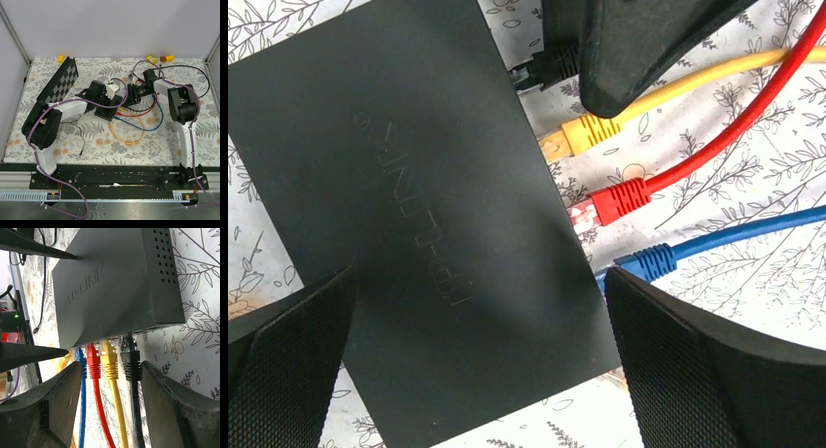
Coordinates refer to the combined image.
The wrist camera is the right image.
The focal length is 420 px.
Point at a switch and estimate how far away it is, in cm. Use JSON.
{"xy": [404, 205], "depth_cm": 15.0}
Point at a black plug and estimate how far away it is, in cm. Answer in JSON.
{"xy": [540, 69], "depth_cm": 15.7}
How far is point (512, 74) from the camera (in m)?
0.161
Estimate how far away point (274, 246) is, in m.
0.176
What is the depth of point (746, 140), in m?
0.178
